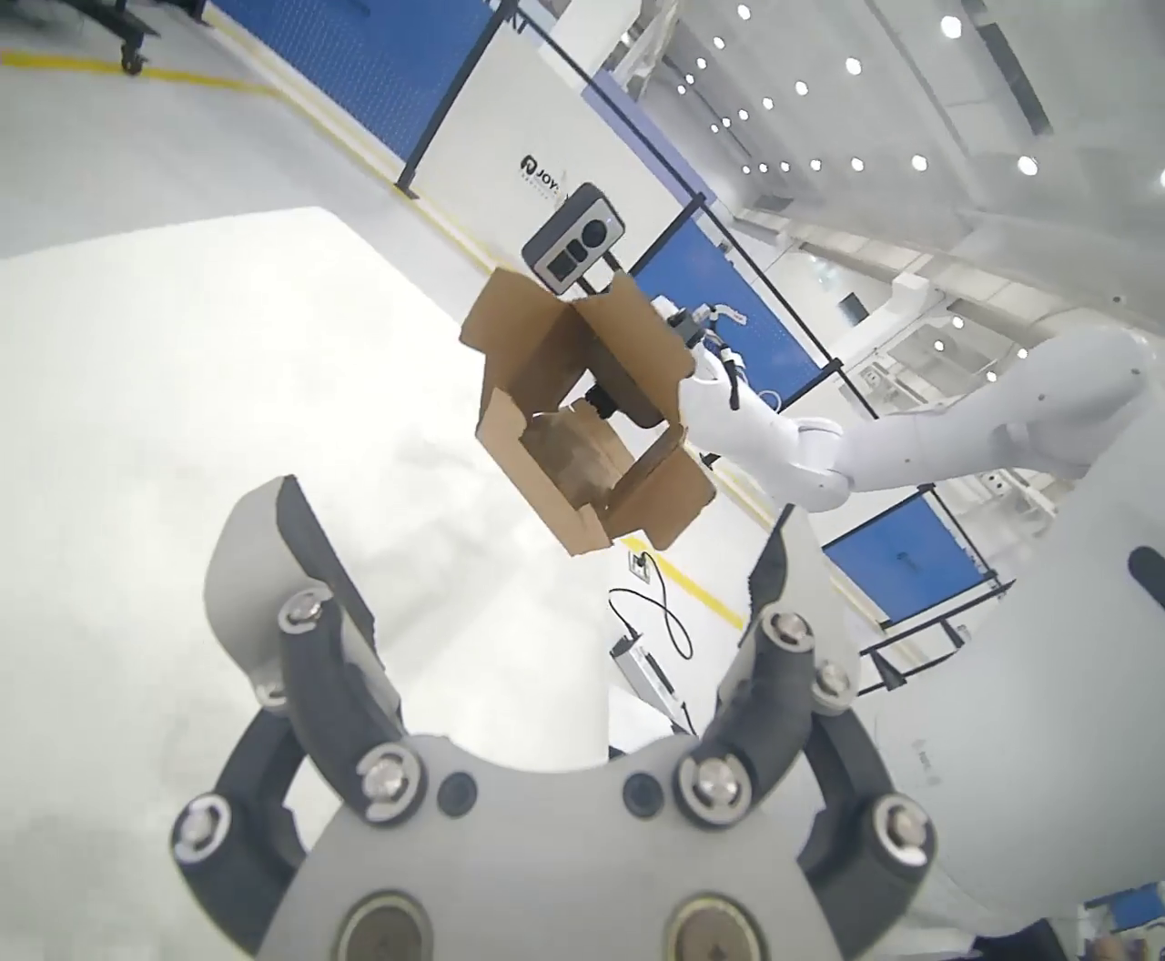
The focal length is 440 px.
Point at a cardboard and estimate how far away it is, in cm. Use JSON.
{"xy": [568, 461], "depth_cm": 27.0}
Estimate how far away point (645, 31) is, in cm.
381.9
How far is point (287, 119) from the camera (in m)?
2.181
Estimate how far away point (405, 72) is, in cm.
230.1
